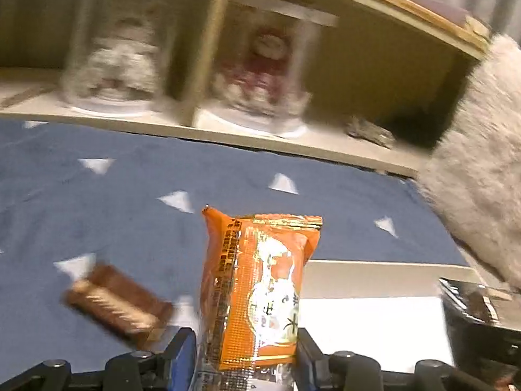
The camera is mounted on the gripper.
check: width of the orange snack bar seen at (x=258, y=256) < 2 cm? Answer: no
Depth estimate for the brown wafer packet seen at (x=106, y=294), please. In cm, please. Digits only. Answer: 31.8
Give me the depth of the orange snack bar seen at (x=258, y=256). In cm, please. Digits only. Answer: 15.0
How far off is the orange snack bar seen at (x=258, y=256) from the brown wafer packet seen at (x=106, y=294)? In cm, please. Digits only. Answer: 21.0
